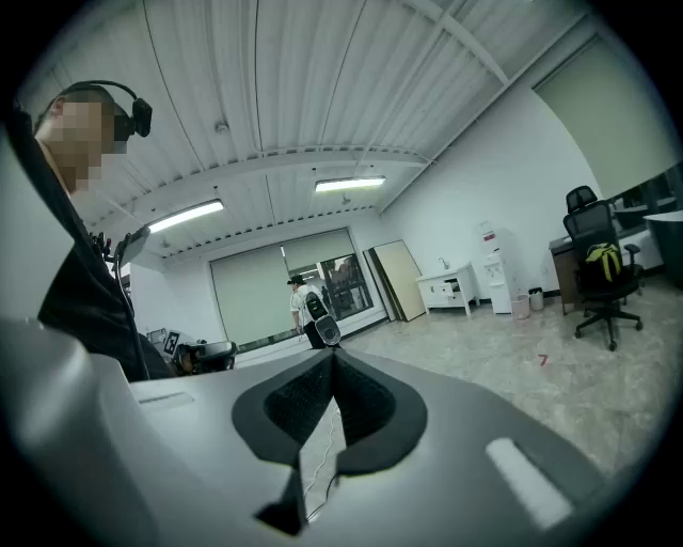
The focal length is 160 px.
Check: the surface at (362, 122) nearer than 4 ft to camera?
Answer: no
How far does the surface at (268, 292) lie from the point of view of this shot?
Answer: 11.8 ft
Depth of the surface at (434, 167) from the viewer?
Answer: 8.4 ft
